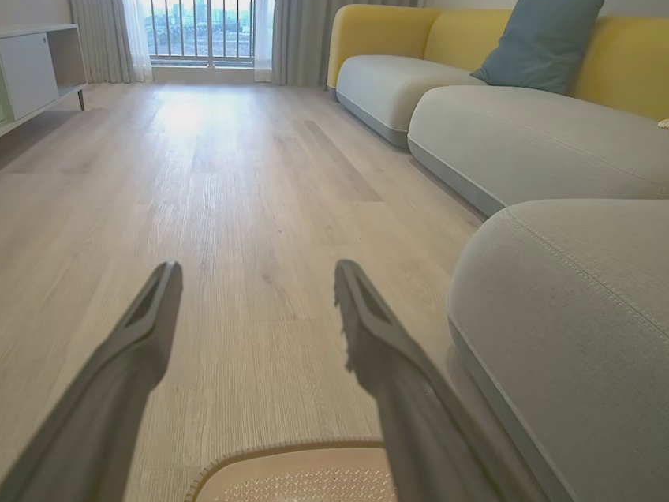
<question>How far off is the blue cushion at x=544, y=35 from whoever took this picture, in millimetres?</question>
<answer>1686 millimetres.</answer>
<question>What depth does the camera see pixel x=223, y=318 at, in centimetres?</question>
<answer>Close to 84 centimetres.</answer>
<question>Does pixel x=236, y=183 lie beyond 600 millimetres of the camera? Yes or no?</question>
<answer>Yes</answer>
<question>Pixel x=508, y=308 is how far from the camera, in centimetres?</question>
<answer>Maybe 61 centimetres.</answer>
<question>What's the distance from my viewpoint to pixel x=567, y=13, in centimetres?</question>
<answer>It's 163 centimetres away.</answer>
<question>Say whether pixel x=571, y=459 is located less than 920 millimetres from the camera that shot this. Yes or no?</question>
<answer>Yes</answer>
